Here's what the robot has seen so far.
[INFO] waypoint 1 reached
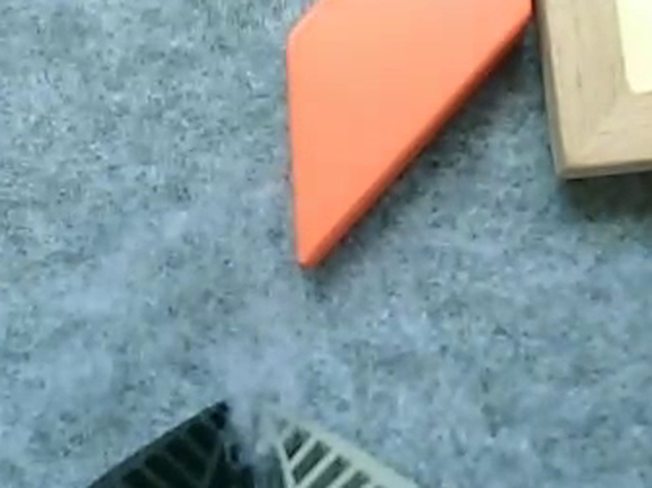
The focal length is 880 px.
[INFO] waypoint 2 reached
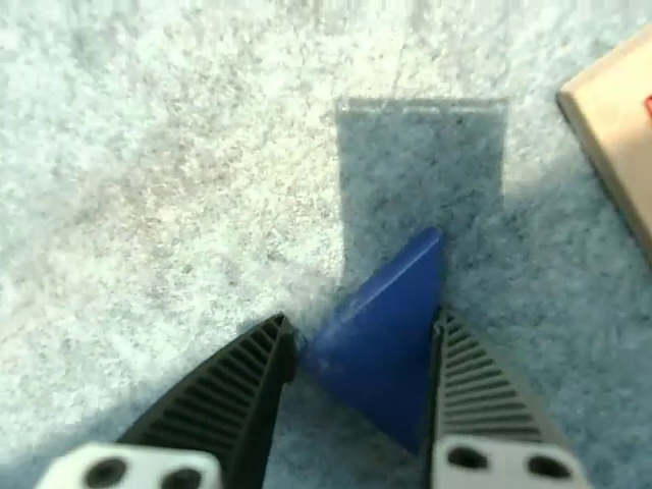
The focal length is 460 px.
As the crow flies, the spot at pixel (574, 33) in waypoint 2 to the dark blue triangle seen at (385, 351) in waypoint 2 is 8.4 cm.
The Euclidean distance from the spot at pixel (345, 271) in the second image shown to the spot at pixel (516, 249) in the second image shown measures 4.2 cm.
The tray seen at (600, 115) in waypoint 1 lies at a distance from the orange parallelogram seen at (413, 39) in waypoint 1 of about 2.9 cm.
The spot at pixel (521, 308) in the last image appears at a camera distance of 11.5 cm.
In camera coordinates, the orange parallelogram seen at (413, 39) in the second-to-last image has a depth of 12.8 cm.
